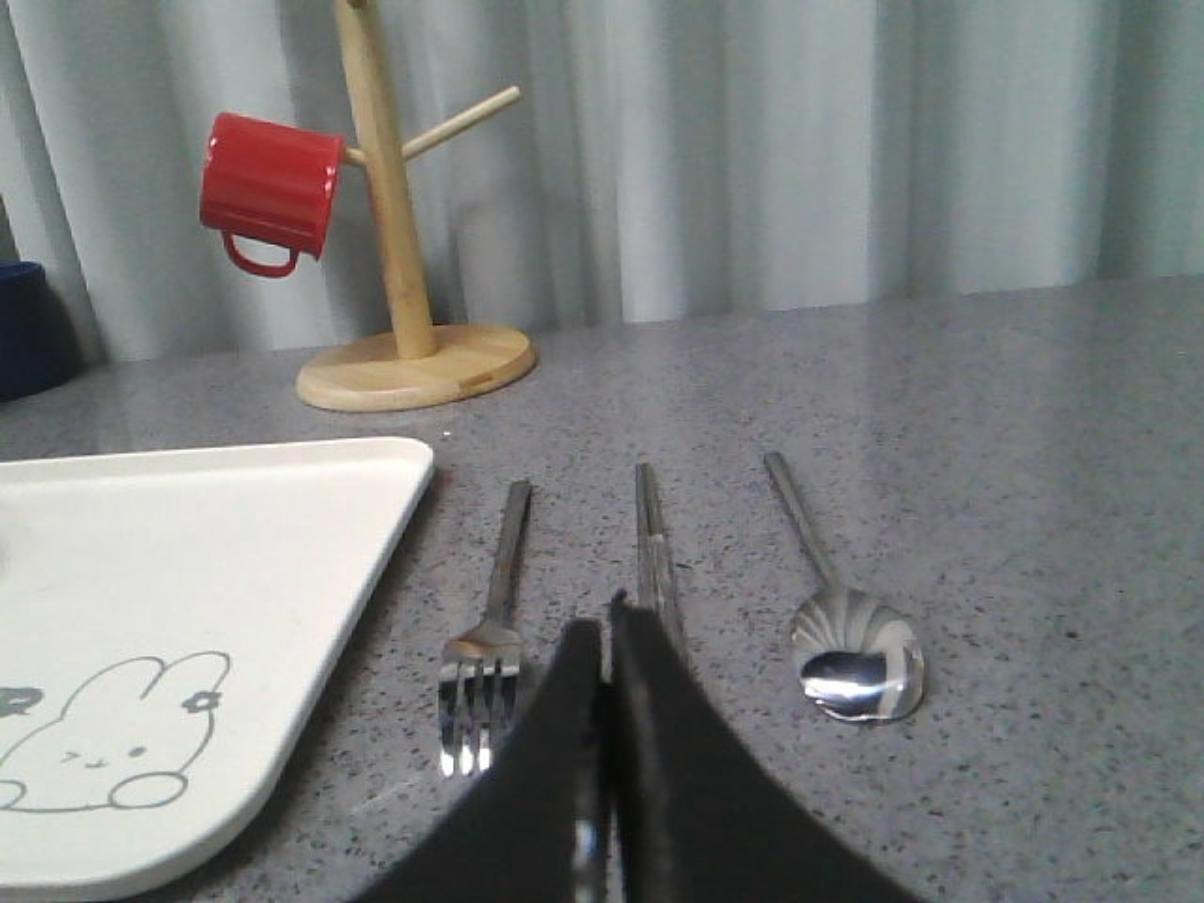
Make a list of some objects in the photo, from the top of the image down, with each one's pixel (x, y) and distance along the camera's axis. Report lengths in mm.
- red mug: [262, 179], 512 mm
- wooden mug rack: [418, 362], 577 mm
- white tray: [174, 623], 332 mm
- metal spoon: [856, 659], 268 mm
- metal fork: [480, 668], 265 mm

